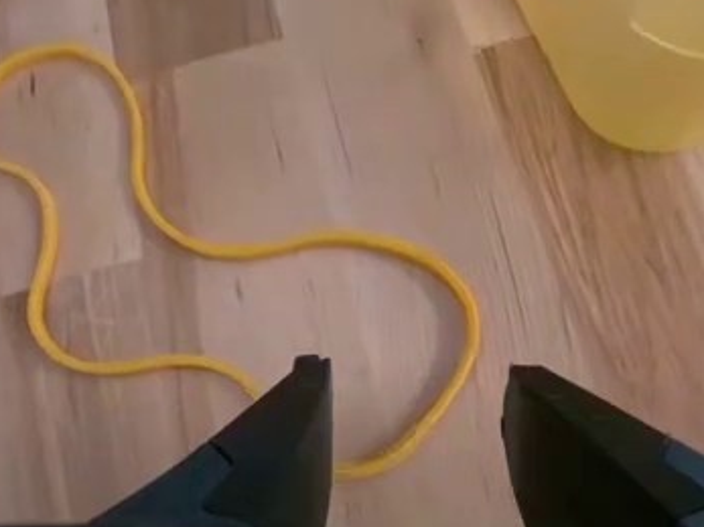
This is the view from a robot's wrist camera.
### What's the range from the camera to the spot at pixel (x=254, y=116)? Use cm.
It's 16.2 cm away.

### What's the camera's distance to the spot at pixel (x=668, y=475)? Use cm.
It's 6.5 cm away.

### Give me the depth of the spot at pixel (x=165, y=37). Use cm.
The depth is 17.3 cm.

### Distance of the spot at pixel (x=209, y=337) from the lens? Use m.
I'd estimate 0.144 m.

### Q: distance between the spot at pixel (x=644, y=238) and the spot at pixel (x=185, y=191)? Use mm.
~105 mm

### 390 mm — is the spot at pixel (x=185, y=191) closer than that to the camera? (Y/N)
Y

